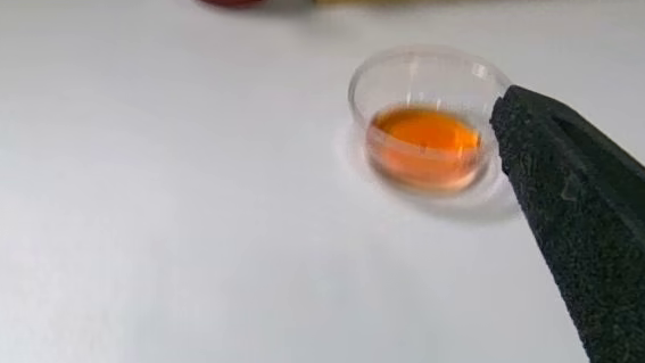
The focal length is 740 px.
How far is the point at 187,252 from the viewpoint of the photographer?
375 mm

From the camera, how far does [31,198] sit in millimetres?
391

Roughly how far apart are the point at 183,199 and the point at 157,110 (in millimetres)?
77

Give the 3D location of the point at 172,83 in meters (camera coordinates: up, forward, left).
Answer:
(0.063, 0.465, 0.097)

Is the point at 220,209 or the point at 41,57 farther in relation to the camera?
the point at 41,57

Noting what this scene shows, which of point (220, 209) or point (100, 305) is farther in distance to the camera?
point (220, 209)

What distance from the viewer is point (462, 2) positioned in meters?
0.538

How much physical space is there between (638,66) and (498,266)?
0.194 meters

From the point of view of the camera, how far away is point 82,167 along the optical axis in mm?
410

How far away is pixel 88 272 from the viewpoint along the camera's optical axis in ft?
1.185

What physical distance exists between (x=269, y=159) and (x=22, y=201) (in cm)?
14.2

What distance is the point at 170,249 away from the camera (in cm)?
37.5

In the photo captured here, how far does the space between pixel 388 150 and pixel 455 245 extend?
5.9cm

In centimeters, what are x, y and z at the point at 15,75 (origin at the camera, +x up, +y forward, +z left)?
(7.1, 46.3, 20.5)

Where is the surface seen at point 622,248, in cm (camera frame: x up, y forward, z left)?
(-0.8, 9.9, -3.5)

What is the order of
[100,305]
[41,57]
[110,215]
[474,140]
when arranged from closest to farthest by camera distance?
[100,305] → [110,215] → [474,140] → [41,57]

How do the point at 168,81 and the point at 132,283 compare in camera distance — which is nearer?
the point at 132,283

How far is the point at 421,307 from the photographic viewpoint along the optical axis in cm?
36.4

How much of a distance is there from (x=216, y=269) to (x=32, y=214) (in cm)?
10.8

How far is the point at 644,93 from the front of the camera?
0.481 metres

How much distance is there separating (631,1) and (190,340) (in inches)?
15.29

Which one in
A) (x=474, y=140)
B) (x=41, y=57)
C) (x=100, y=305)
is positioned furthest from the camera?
(x=41, y=57)

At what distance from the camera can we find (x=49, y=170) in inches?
16.01
